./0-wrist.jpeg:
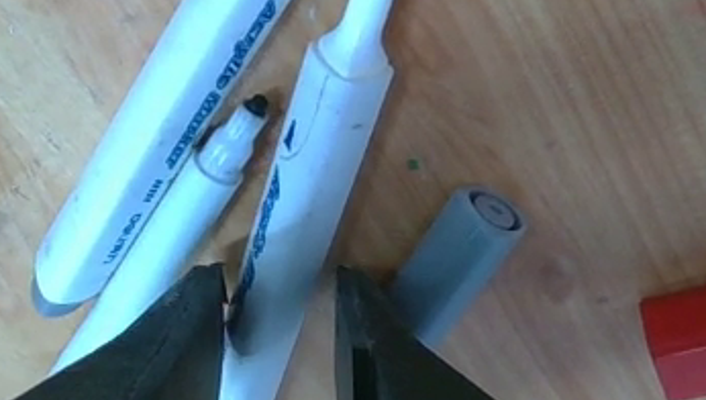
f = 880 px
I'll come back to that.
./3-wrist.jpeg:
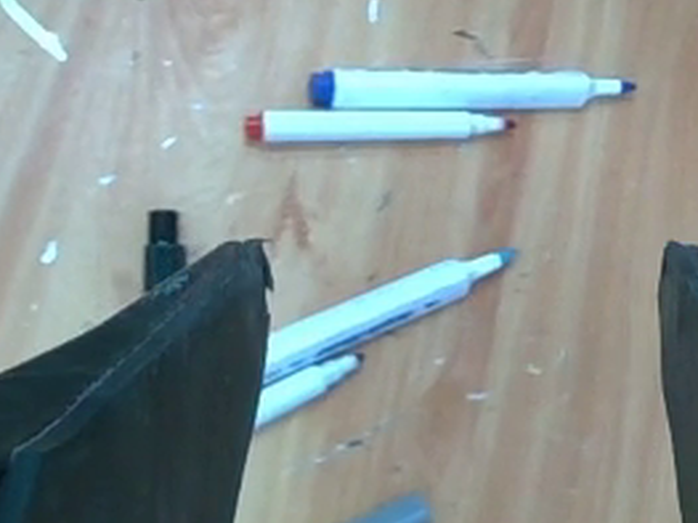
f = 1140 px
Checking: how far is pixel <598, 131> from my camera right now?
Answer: That's 15.0 inches.
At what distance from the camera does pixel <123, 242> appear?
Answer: About 13.7 inches from the camera.
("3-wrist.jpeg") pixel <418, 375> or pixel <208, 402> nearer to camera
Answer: That would be pixel <208, 402>.
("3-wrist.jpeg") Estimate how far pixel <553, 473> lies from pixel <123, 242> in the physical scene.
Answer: Straight line: 5.9 inches.
